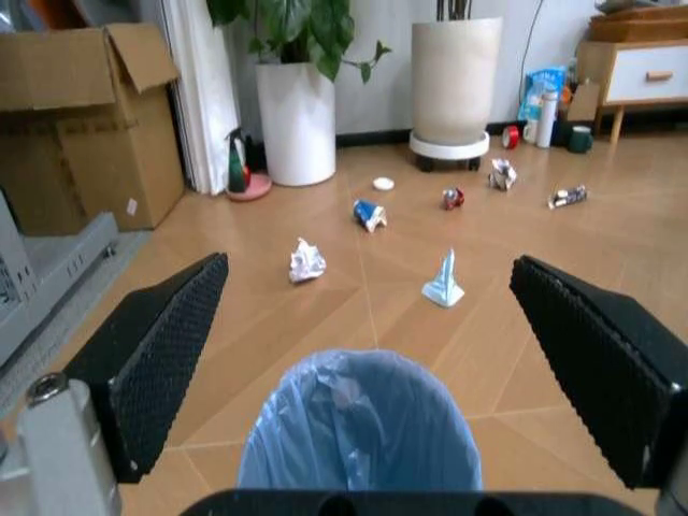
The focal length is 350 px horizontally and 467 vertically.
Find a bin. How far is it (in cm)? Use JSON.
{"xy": [360, 431], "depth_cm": 46.3}
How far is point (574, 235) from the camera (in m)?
1.179
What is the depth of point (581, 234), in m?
1.185
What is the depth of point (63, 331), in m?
0.931
